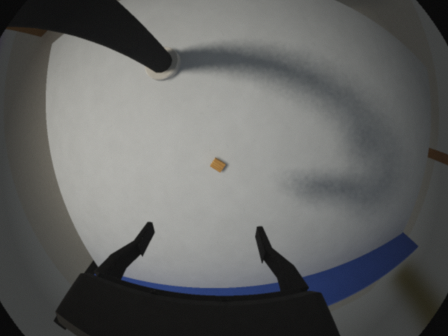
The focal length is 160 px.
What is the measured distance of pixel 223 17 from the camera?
285 mm

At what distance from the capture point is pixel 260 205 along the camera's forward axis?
440mm

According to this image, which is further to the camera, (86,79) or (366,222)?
(366,222)

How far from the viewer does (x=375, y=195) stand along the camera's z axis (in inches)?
17.60

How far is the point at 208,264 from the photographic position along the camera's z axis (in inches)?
20.15

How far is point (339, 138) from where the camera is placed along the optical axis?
38.3 cm

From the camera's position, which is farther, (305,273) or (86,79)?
(305,273)

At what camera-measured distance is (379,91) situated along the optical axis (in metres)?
0.33

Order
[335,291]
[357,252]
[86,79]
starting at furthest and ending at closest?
[357,252] > [335,291] > [86,79]

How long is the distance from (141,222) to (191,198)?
205 millimetres

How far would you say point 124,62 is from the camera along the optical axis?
12.26 inches

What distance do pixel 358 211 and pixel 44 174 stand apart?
9.877ft

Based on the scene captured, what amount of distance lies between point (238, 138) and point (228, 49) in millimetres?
229

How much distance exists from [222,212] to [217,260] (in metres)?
0.21

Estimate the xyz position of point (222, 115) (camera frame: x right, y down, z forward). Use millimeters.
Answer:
(-2, -124, 367)

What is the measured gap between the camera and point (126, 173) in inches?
15.98

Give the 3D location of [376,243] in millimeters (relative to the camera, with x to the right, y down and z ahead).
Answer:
(882, 428, 549)
